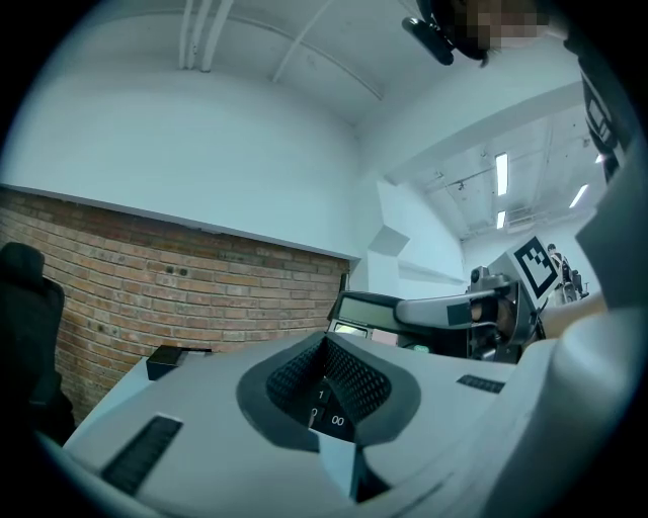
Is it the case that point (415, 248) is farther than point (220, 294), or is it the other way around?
point (415, 248)

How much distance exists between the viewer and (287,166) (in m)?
0.87

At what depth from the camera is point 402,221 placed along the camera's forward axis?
45.65 inches

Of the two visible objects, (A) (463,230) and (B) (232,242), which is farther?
(A) (463,230)

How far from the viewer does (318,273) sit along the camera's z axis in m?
1.02

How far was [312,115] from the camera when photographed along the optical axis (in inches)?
44.87

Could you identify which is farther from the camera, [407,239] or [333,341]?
[407,239]

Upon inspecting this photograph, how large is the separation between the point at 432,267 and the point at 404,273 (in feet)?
2.26

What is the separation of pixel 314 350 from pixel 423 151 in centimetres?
138.9

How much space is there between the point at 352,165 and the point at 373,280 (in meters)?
1.08

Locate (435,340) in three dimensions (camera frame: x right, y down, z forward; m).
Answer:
(0.127, 0.096, 0.139)

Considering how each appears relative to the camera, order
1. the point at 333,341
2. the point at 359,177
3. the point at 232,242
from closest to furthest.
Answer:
the point at 333,341 < the point at 232,242 < the point at 359,177

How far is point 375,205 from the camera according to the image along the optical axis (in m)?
1.06

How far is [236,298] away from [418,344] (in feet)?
2.61

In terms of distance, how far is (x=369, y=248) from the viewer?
1.07 m

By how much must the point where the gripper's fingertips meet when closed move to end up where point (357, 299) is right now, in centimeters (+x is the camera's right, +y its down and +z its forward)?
(3.6, 0.3, 8.5)

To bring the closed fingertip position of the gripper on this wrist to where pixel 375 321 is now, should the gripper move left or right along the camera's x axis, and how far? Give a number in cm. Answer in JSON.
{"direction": "right", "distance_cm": 5.4}

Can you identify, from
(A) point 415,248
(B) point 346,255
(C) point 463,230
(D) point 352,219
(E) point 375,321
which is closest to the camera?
(E) point 375,321

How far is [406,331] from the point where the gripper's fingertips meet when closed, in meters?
0.10

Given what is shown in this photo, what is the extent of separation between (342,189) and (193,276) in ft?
3.72

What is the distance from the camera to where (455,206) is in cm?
294.1

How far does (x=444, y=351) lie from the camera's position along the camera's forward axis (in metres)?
0.13

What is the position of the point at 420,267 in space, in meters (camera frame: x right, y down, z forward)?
(1.241, 0.133, 1.782)

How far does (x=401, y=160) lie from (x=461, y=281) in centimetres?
469.6

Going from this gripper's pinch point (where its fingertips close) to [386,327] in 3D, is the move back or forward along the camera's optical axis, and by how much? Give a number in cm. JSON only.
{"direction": "forward", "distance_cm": 5.6}

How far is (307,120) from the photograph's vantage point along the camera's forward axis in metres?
1.08

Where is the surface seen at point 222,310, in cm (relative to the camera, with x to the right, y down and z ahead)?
(-50.6, 26.2, 65.0)
